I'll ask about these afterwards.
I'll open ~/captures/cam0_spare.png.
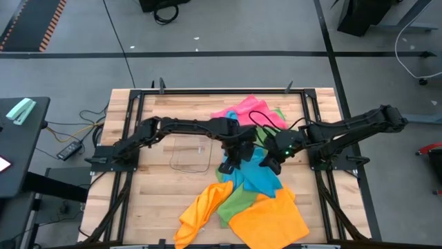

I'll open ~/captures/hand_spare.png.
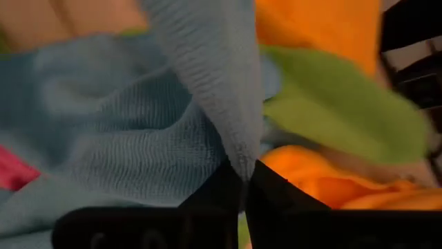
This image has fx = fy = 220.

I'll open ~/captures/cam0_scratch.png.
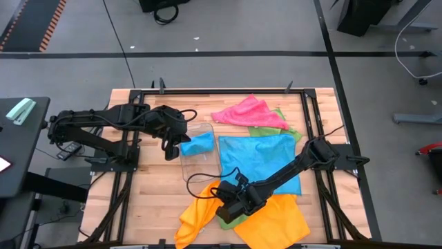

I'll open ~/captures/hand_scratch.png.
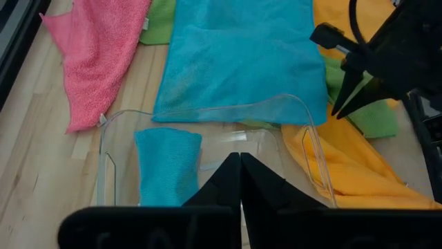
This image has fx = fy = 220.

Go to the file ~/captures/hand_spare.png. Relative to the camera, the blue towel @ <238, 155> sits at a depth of 0.094 metres.
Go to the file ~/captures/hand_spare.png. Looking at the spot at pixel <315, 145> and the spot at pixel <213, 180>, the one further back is the spot at pixel <315, 145>.
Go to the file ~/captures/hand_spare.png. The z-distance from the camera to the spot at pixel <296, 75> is 0.220 metres.
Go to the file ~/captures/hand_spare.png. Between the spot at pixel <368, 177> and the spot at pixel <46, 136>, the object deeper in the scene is the spot at pixel <368, 177>.
